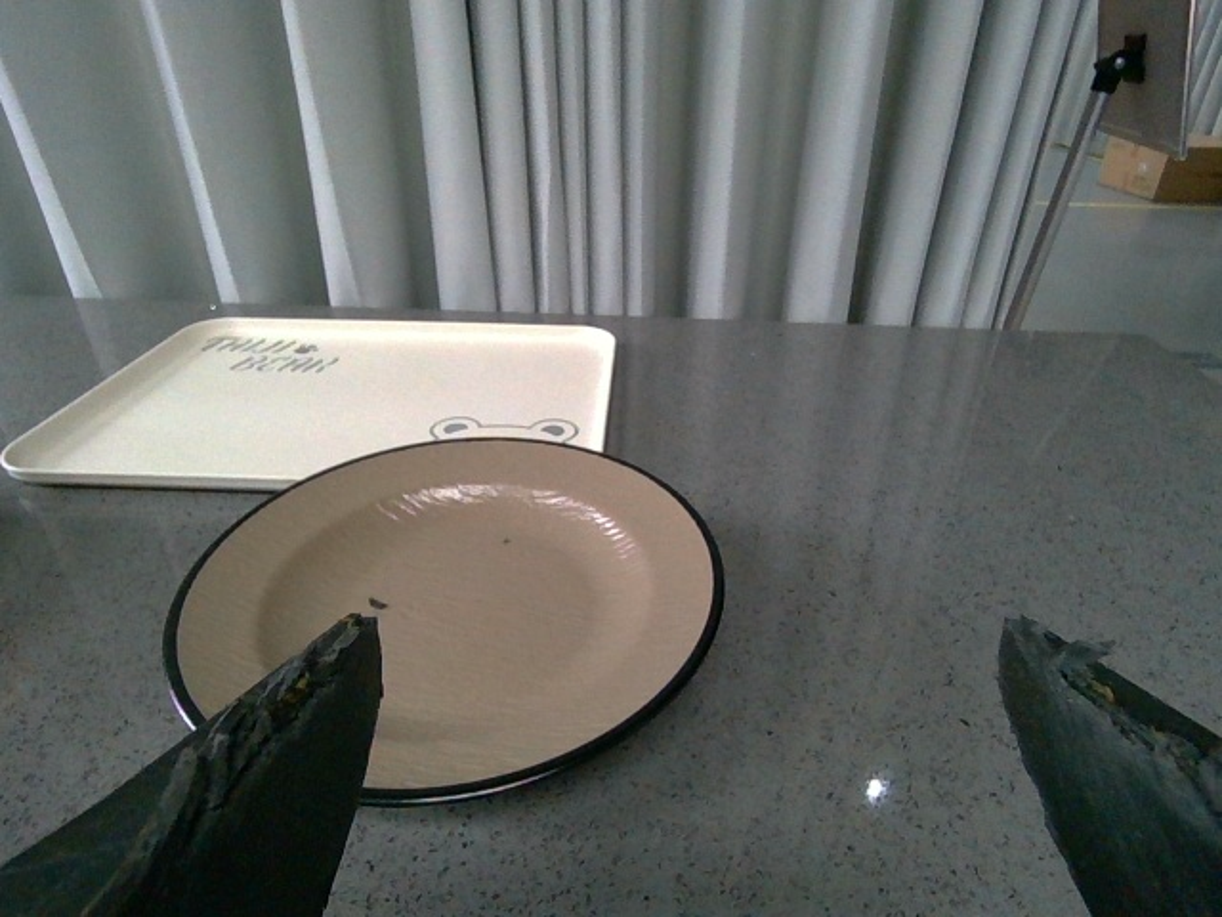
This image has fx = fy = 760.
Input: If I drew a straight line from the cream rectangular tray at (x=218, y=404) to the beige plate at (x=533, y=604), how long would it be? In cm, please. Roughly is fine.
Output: 35 cm.
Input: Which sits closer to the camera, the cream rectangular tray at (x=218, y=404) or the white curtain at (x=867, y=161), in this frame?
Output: The cream rectangular tray.
